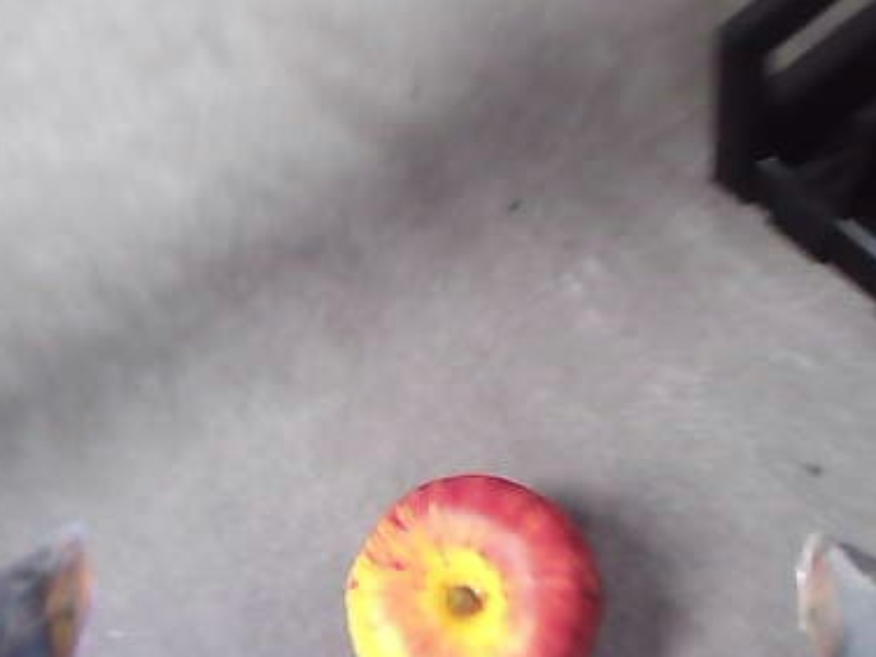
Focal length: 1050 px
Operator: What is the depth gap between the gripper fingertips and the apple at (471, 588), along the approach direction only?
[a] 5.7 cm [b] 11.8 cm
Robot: b
